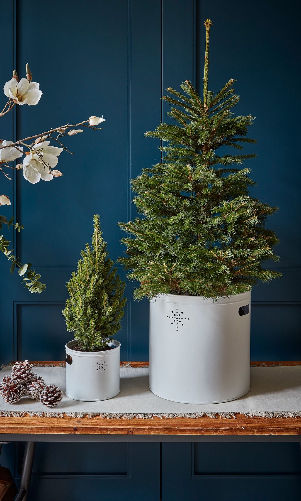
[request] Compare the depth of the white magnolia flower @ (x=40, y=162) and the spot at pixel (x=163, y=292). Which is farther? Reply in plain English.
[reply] The spot at pixel (x=163, y=292) is the farther one.
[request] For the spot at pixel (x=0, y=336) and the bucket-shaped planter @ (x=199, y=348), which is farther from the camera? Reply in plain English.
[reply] The spot at pixel (x=0, y=336) is the more distant one.
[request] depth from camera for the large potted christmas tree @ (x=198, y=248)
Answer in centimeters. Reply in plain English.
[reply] 116.0 cm, roughly.
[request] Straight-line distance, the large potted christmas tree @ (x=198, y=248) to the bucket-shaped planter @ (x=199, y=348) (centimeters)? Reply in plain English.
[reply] My estimate is 24.4 cm.
